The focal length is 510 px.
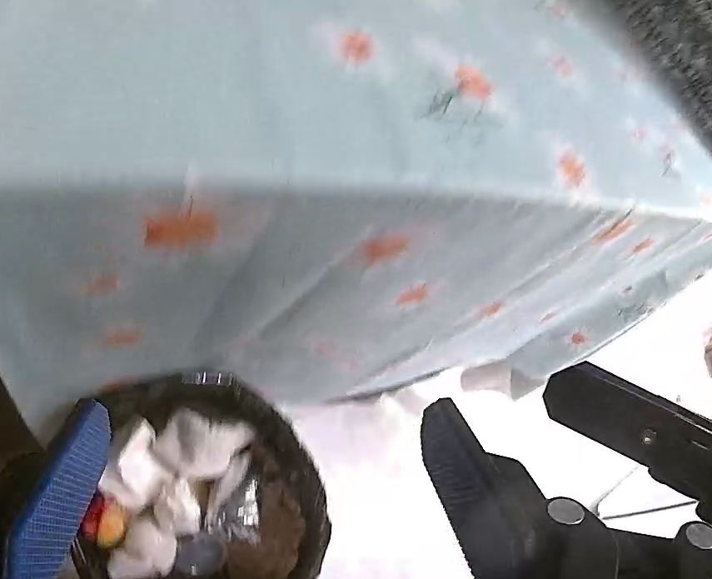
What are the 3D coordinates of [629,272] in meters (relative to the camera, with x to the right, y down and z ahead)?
(0.306, -0.017, 0.513)

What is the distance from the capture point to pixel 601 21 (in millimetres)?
552

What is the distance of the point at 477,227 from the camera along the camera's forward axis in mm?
252

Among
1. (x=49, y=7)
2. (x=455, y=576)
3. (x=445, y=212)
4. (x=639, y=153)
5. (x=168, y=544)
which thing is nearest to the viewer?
(x=49, y=7)

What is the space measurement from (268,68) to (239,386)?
0.343 m

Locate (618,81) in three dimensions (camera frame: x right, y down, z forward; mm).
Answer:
(271, -201, 438)

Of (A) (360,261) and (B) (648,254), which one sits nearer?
(A) (360,261)

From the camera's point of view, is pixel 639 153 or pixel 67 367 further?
pixel 639 153

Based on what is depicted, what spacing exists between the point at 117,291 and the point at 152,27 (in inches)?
4.33

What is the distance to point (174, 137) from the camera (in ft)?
0.482

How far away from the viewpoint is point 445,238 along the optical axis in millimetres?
254

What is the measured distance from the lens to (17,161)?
4.58 inches

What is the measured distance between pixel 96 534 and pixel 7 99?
1.339 feet

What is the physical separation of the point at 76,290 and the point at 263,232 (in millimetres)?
81

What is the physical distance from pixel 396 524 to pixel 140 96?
44.74 inches

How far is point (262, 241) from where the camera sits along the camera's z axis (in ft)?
0.650

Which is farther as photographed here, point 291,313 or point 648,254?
point 648,254

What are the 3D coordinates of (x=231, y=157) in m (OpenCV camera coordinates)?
(-0.038, -0.042, 0.155)

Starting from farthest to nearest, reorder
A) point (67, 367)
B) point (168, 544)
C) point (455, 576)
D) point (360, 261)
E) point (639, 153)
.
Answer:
point (455, 576) > point (168, 544) > point (639, 153) > point (67, 367) > point (360, 261)

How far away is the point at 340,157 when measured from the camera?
0.590 ft

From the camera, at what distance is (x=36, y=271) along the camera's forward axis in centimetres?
15.9

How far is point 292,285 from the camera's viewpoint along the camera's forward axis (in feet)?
0.847

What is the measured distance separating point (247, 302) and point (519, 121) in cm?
18.0
